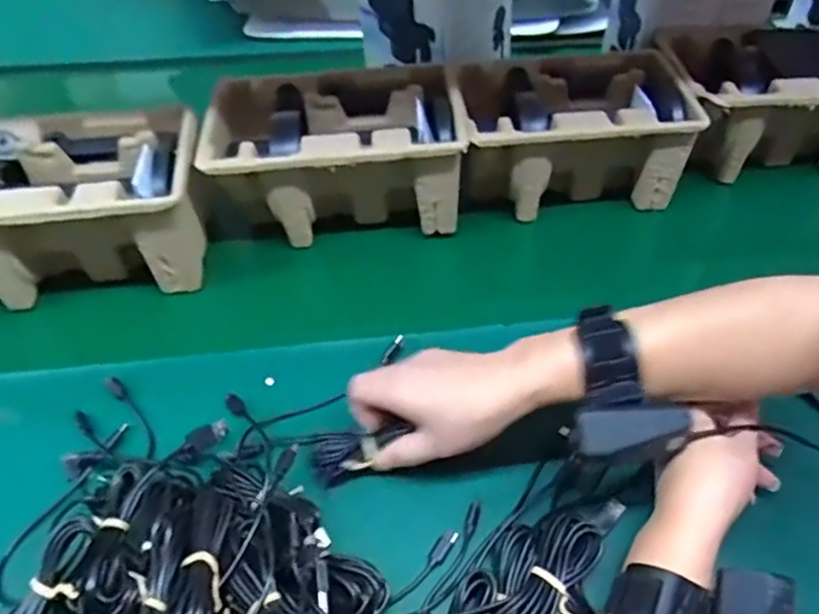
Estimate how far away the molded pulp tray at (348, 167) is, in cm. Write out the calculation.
Opposite edges: (194, 166), (469, 145)
Physical size ≈ 25.9 cm
Size in pixels = sqrt((469 - 194)^2 + (166 - 145)^2) = 276 px
Focal length ≈ 670 px
Distance from the camera = focal length * physical size / size in pixels = 670 * 25.9 / 276 = 62.9 cm
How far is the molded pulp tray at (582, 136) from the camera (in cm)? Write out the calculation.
Opposite edges: (468, 137), (709, 121)
Physical size ≈ 24.1 cm
Size in pixels = sqrt((709 - 468)^2 + (137 - 121)^2) = 242 px
Distance from the camera = focal length * physical size / size in pixels = 670 * 24.1 / 242 = 66.7 cm
